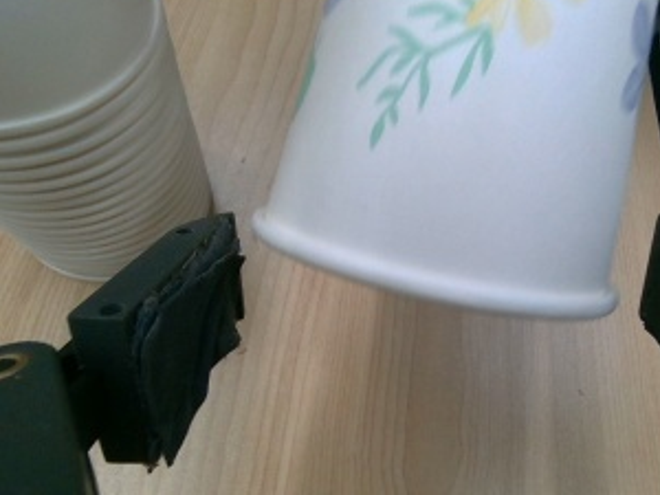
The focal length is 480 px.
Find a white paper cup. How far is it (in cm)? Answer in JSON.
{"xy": [447, 194], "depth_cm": 6.7}
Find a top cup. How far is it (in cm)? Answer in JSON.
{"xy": [23, 69], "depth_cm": 9.6}
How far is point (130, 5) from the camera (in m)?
0.11
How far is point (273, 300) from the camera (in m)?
0.19
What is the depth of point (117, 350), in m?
0.06
